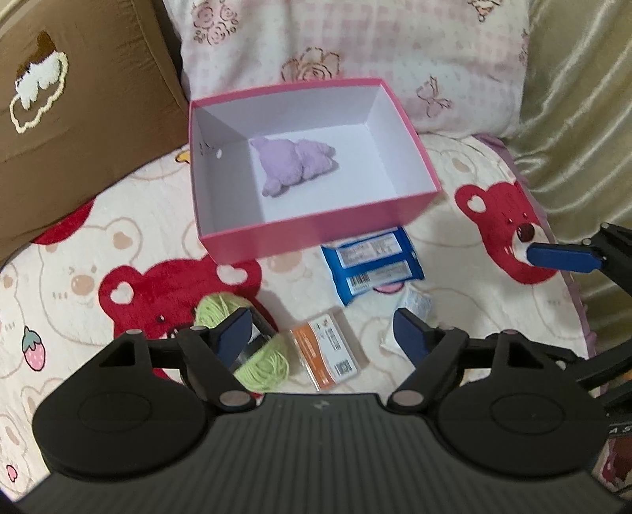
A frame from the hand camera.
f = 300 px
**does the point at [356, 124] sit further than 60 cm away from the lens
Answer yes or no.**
no

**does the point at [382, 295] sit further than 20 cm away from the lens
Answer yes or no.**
yes

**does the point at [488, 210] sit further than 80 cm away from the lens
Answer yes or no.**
no

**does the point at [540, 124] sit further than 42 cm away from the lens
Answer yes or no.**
yes

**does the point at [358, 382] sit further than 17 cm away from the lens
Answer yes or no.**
yes

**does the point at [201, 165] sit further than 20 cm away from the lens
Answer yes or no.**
yes

